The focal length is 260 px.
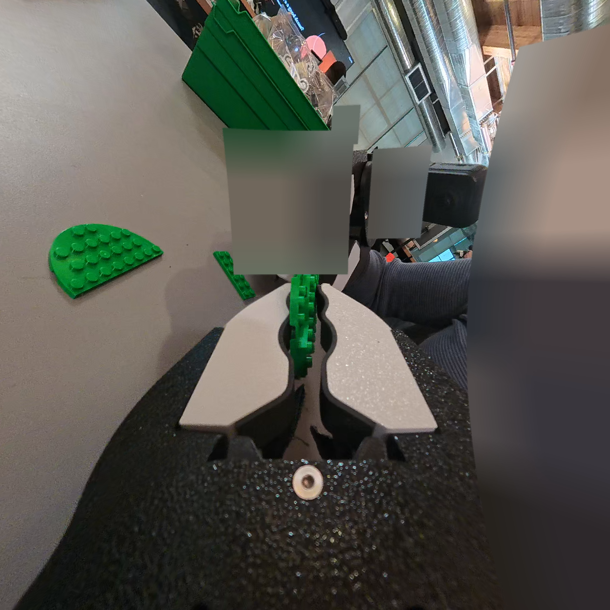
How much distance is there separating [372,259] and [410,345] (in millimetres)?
353

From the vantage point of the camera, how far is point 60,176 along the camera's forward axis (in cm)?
14.8

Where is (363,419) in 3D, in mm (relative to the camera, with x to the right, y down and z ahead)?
(15, 29, 65)

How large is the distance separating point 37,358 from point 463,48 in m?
5.659

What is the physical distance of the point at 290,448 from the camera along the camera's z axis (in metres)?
0.169

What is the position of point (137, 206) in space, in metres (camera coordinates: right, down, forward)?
(-0.119, -0.070, 0.182)

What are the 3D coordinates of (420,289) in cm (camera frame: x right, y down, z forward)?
(18.0, -2.3, 39.8)

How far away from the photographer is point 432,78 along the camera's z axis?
467.5 centimetres

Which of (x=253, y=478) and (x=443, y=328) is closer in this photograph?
(x=253, y=478)

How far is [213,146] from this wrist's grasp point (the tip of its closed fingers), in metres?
0.318

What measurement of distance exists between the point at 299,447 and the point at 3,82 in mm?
290

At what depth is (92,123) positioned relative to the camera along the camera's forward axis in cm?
19.2

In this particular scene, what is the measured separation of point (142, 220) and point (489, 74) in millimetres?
6097

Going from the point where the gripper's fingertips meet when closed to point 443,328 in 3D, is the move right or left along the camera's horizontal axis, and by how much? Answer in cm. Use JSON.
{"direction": "right", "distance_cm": 21.2}

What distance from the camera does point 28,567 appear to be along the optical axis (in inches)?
2.87

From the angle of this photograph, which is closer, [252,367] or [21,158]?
[252,367]

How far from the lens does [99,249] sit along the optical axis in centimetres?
13.9

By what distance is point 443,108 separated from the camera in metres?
4.877

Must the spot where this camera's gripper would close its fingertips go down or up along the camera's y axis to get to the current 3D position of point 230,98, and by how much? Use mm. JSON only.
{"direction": "up", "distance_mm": 326}

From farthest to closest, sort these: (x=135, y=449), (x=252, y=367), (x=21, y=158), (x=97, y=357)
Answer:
(x=21, y=158)
(x=97, y=357)
(x=252, y=367)
(x=135, y=449)

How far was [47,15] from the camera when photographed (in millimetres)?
222

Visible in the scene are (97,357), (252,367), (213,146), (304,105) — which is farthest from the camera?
(304,105)

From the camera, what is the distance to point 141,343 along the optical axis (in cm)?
13.1

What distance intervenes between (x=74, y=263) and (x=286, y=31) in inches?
21.73

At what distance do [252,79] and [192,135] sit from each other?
6.74 inches

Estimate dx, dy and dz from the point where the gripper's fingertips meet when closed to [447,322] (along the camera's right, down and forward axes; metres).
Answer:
(0.217, 0.036, 0.247)

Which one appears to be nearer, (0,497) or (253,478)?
(253,478)
